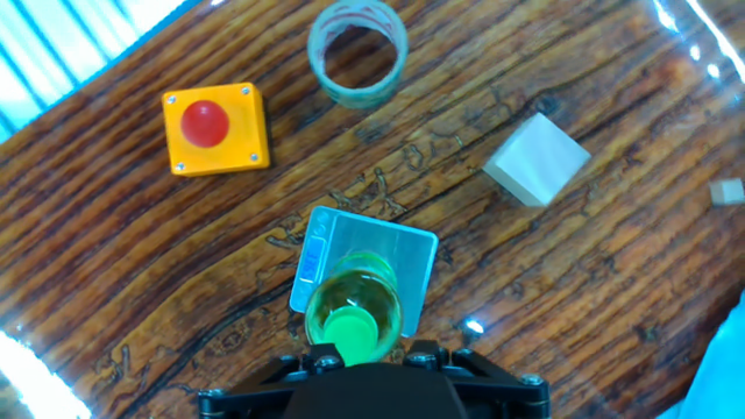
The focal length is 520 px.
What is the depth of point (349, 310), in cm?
29.9
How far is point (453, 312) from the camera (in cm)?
52.2
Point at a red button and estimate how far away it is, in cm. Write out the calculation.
Location: (205, 122)
Edges: (205, 100), (205, 147)
Apparent size = 147 - 100 = 47 px
Actual size ≈ 3.9 cm
Distance from the camera = focal length · actual size / apparent size = 520 · 3.9 / 47 = 43.1 cm
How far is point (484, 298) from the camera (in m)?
0.52
